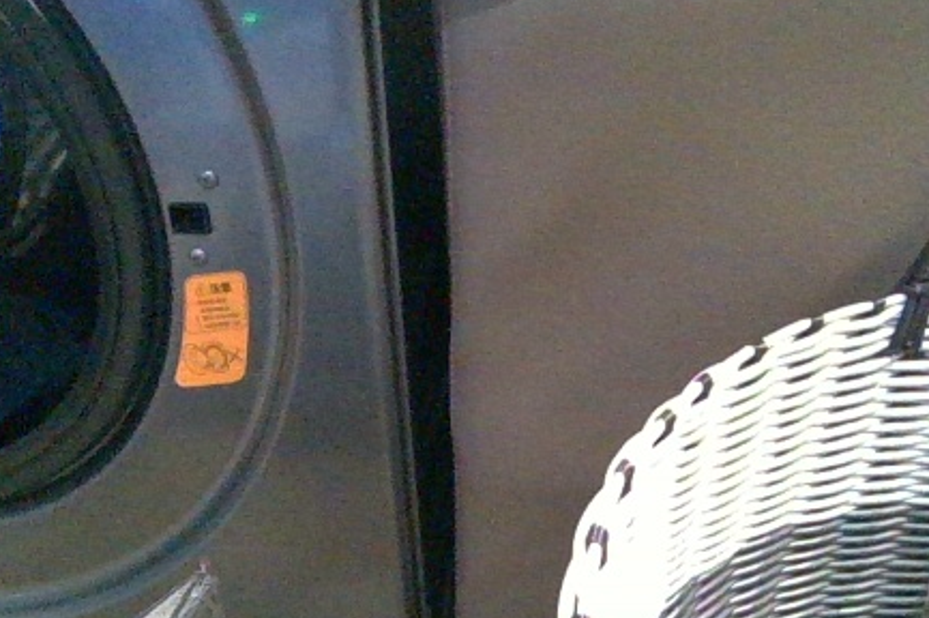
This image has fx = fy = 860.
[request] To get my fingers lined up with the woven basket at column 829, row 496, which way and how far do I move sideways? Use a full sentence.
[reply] The sideways correction needed to align the end effector with the woven basket at column 829, row 496 is 15.7 centimetres to the right.
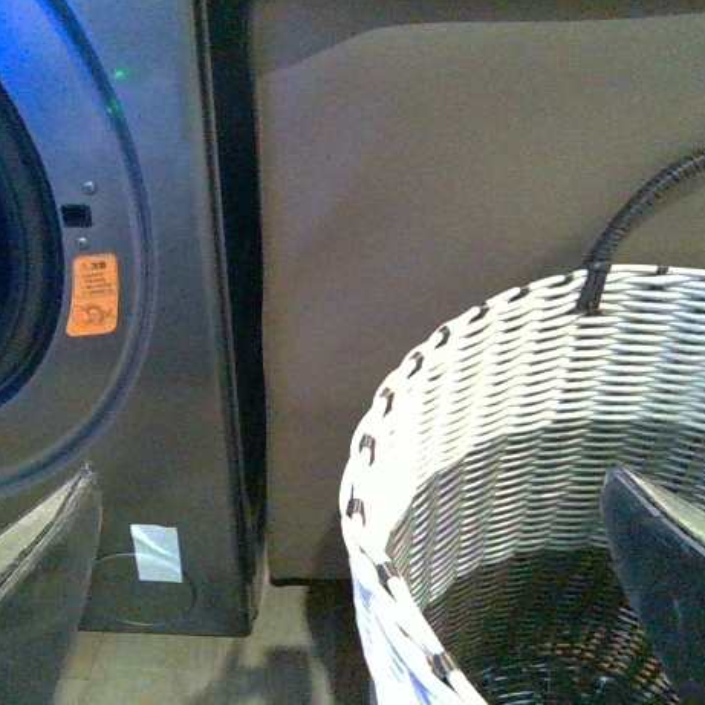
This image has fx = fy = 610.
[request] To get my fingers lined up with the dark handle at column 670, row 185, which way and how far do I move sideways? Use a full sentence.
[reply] The sideways correction needed to align the end effector with the dark handle at column 670, row 185 is 21.3 centimetres to the right.
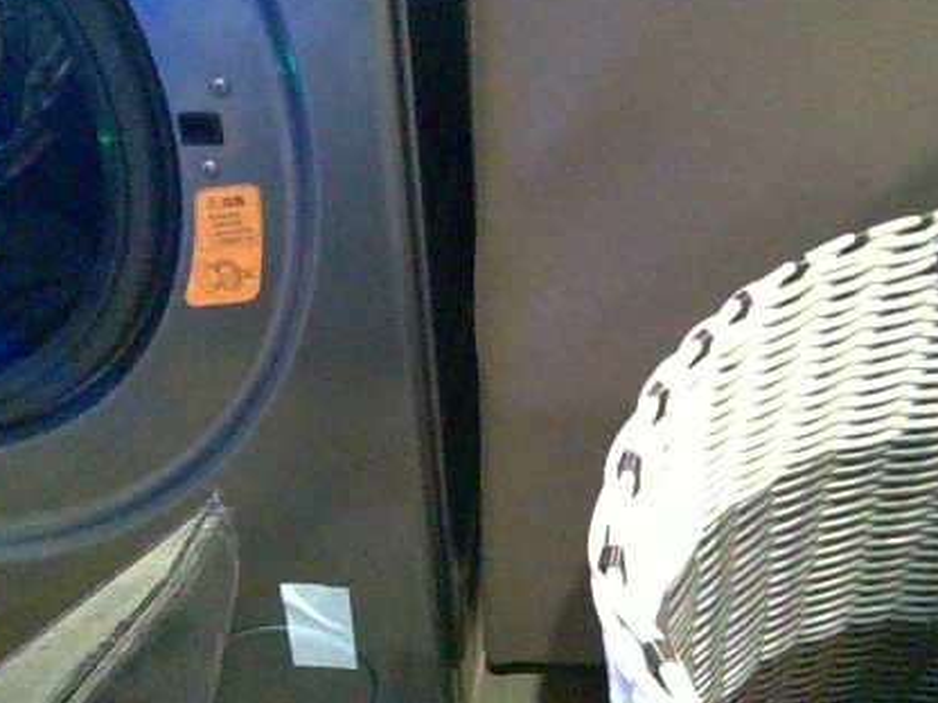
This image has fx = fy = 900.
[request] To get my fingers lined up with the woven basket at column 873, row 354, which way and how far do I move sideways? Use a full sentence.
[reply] The sideways correction needed to align the end effector with the woven basket at column 873, row 354 is 14.7 centimetres to the right.
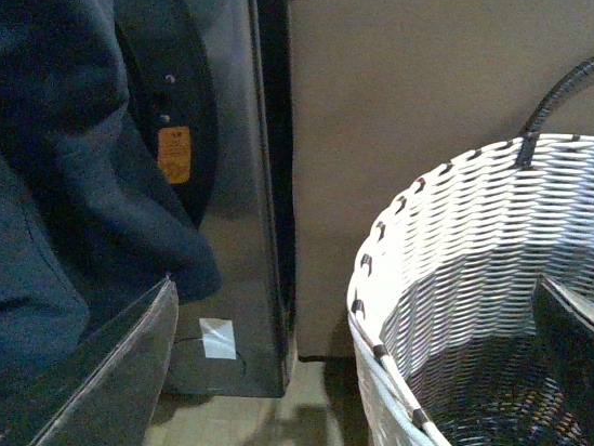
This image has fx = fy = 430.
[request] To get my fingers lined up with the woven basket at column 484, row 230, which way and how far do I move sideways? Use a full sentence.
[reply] The sideways correction needed to align the end effector with the woven basket at column 484, row 230 is 15.5 centimetres to the right.
